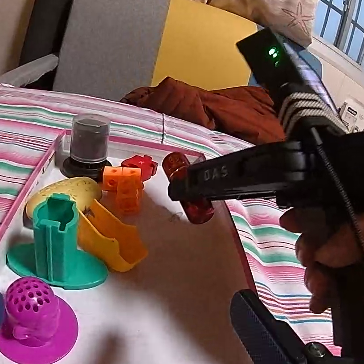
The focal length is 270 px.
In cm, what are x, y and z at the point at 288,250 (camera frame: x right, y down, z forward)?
(13.3, 7.7, 30.7)

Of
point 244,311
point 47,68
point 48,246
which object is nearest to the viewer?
point 244,311

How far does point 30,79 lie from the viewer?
694 millimetres

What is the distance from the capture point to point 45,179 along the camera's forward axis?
25.7 cm

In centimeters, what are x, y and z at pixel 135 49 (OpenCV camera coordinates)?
(-15.3, -51.4, 96.5)

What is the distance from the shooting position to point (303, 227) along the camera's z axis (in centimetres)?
15.6

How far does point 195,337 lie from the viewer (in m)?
0.173

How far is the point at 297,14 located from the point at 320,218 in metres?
1.181

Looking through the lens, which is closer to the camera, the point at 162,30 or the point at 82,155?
the point at 82,155

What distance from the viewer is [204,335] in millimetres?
176

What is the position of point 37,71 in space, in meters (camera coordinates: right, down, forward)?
(-0.441, -0.370, 0.741)

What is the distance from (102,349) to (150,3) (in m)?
1.136

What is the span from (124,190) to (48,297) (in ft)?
0.504

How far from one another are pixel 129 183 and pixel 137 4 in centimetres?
96.4

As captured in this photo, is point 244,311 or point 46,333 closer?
point 244,311

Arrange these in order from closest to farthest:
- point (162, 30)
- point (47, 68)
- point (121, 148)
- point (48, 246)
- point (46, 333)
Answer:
point (46, 333), point (48, 246), point (121, 148), point (47, 68), point (162, 30)

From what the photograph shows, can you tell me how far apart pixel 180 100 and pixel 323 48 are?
1330 millimetres

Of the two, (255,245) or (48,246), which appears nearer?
(48,246)

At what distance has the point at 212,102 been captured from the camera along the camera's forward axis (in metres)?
0.628

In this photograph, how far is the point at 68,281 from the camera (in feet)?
0.562

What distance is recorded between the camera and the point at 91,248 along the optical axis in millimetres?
199

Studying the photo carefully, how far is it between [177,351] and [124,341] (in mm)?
37

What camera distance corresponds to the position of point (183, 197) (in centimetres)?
22.5
